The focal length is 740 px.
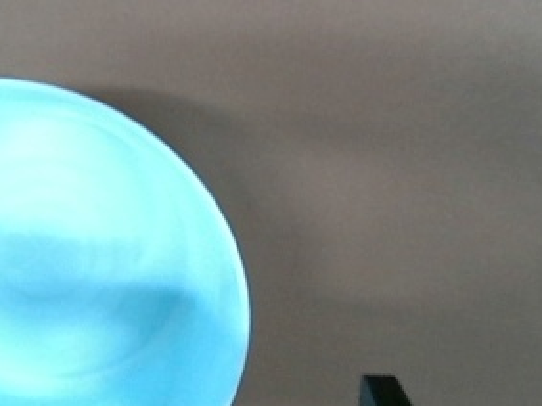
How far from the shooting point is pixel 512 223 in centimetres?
23.5

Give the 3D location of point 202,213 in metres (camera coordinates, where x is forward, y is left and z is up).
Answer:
(0.192, 0.018, -0.002)

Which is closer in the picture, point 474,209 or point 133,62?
point 133,62

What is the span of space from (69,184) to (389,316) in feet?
0.35

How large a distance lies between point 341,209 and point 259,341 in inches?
1.96

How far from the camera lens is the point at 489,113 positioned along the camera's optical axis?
224 mm

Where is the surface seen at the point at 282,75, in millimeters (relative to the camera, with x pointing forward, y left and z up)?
(215, -3, 37)

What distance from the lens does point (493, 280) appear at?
240 mm

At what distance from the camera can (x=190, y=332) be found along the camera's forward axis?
217 mm

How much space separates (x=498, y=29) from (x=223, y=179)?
9.1 centimetres

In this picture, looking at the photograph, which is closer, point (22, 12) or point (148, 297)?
point (22, 12)

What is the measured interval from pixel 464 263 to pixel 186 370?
0.300ft

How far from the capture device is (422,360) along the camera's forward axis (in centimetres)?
24.7

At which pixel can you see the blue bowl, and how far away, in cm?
(4,303), 22.1 cm

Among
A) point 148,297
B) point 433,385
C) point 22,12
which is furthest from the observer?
point 433,385

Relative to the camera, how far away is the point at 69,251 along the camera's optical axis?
217 millimetres

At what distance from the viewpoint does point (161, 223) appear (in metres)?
0.21

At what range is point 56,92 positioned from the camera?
0.17 meters
